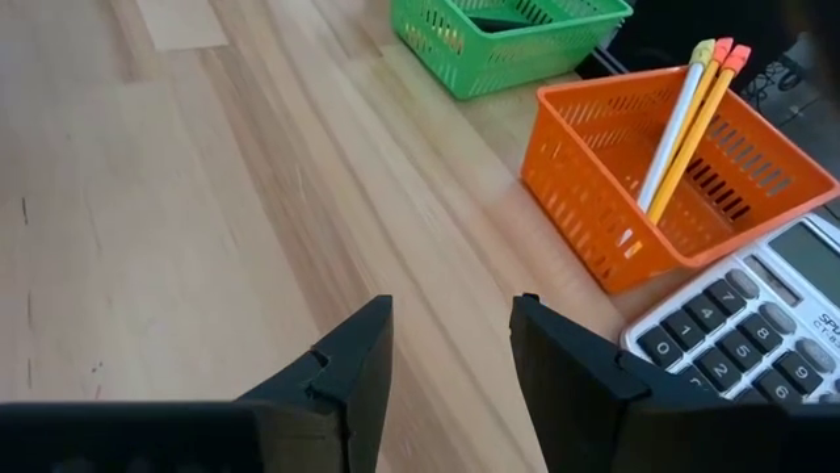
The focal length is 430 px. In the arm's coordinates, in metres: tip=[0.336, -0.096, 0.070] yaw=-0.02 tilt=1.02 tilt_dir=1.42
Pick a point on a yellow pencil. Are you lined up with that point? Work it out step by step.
Yellow pencil: pixel (736, 59)
Going straight down, the gripper lands at: (400, 401)
Error right in the picture ~ 0.196 m
Error up in the picture ~ 0.200 m
Picture right, in the arm's axes = (cos(yaw), sin(yaw)) = (cos(-0.02), sin(-0.02)) = (1.000, -0.020)
Picture up, in the arm's axes = (-sin(yaw), cos(yaw)) = (0.020, 1.000)
Move = error right * picture right + error up * picture up = 0.196 * (1.000, -0.020) + 0.200 * (0.020, 1.000) = (0.200, 0.196) m
New position = tip + move = (0.336, -0.096) + (0.200, 0.196) = (0.536, 0.100) m
Length of the move = sqrt(0.200**2 + 0.196**2) = 0.280 m
Lined up (within 0.02 m)? 0.280 >= 0.02, so no
